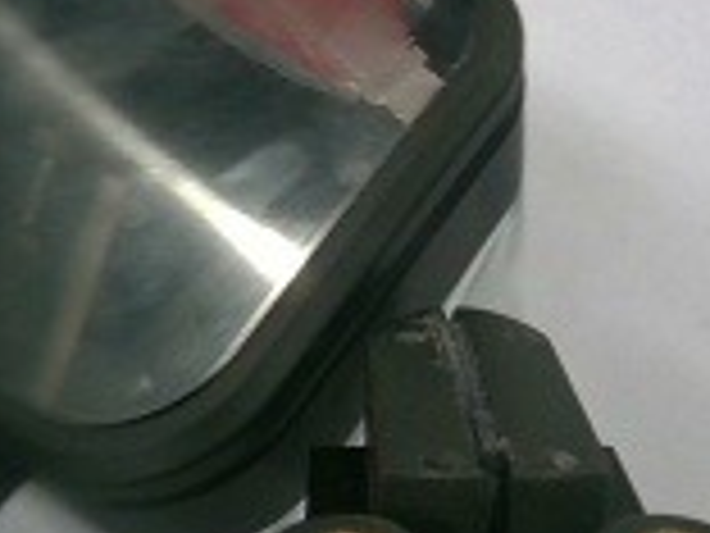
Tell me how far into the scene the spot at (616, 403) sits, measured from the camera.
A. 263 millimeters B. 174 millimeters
B. 174 millimeters
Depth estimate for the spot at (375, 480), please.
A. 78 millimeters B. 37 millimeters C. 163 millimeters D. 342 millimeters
A. 78 millimeters
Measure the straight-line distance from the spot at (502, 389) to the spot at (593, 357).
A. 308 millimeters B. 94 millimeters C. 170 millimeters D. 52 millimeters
B. 94 millimeters
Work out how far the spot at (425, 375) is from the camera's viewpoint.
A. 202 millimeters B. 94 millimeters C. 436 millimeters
B. 94 millimeters
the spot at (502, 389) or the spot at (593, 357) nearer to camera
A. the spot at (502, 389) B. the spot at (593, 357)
A. the spot at (502, 389)
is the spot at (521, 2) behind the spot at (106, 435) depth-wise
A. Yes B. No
A. Yes
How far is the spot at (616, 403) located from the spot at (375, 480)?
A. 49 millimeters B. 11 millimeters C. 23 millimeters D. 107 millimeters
D. 107 millimeters
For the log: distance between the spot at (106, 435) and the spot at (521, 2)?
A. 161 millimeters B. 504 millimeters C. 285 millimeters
A. 161 millimeters
